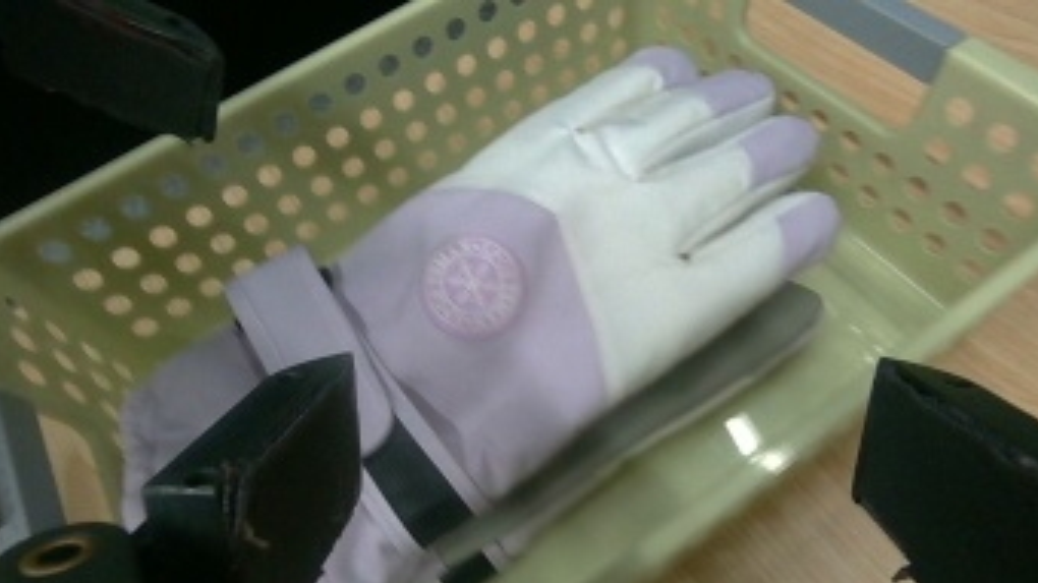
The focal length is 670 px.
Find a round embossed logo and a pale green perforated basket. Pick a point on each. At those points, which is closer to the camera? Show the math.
Round embossed logo: pixel (474, 285), depth ~ 18.7 cm
Pale green perforated basket: pixel (972, 190), depth ~ 20.8 cm
Comparison: 18.7 < 20.8
Closer to the camera: round embossed logo
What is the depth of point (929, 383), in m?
0.082
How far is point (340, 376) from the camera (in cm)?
8.0
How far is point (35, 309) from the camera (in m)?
0.222
